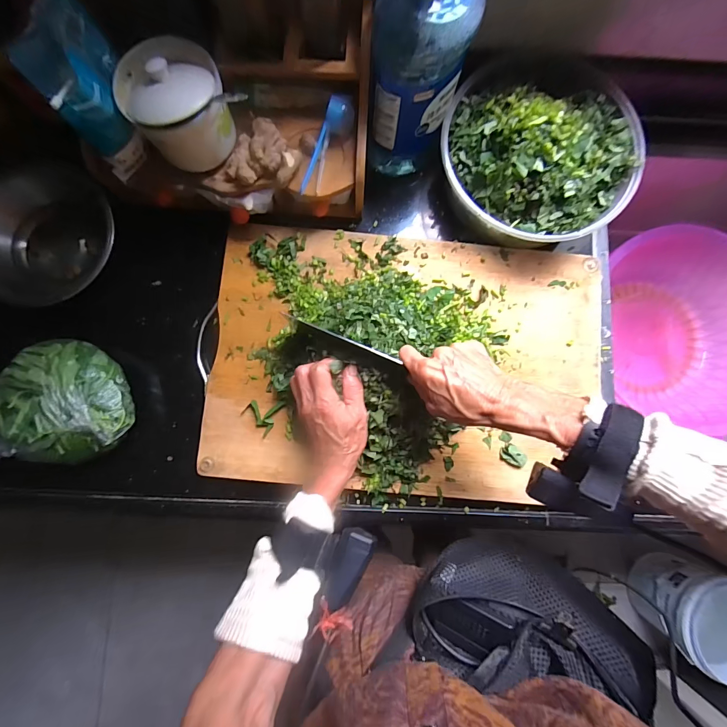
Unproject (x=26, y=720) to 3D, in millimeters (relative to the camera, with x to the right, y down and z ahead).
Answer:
(-1241, 1318, 1324)

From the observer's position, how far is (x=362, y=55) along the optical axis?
1.227ft

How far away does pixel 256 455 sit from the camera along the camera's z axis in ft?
1.450

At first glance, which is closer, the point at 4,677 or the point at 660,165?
the point at 660,165

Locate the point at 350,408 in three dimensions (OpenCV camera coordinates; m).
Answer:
(-0.013, 0.047, 0.375)

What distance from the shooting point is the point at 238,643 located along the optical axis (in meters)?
0.293

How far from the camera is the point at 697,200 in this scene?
31.24 inches

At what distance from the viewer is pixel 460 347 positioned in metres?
0.343

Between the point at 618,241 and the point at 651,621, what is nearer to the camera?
the point at 618,241

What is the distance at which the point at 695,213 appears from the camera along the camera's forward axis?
2.640 ft

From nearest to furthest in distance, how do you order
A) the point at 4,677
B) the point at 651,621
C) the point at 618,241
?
1. the point at 618,241
2. the point at 651,621
3. the point at 4,677

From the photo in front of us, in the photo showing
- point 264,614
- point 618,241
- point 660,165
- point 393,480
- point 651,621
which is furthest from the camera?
point 651,621

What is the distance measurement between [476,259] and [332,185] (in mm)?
206

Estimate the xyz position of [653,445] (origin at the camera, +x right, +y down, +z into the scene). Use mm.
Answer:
(195, 55, 241)

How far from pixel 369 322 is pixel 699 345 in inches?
27.48

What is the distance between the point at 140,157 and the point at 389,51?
29.5cm

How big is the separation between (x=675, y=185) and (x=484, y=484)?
34.79 inches

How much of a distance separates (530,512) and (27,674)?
1.976m

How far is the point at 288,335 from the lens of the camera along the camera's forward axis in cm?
45.2

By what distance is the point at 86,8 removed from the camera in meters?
0.335

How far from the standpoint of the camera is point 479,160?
1.407ft

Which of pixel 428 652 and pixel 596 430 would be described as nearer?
pixel 596 430
